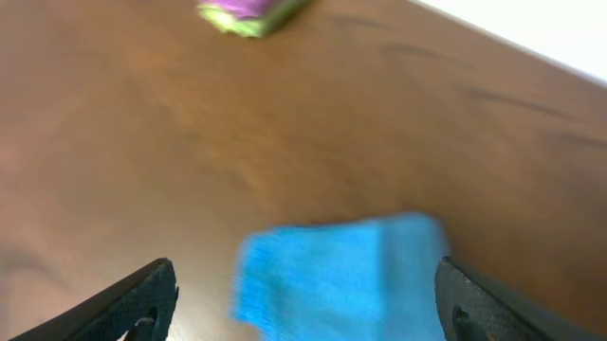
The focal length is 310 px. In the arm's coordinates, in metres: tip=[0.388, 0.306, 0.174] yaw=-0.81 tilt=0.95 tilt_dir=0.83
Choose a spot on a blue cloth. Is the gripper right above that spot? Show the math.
Blue cloth: pixel (336, 279)
Where the gripper would land: (321, 317)
Error right in the image ≈ 0.011 m
Error up in the image ≈ 0.024 m
Image right, in the arm's axes = (cos(yaw), sin(yaw)) = (cos(-0.81), sin(-0.81)) = (0.689, -0.724)
Image up, in the arm's axes = (-sin(yaw), cos(yaw)) = (0.724, 0.689)
Move = error right · image right + error up · image up = 0.011 · (0.689, -0.724) + 0.024 · (0.724, 0.689) = (0.025, 0.009) m
New position = tip + move = (0.388, 0.306) + (0.025, 0.009) = (0.413, 0.315) m
Length of the move = √(0.025² + 0.009²) = 0.027 m
Lined up (within 0.02 m)? 0.027 ≥ 0.02, so no
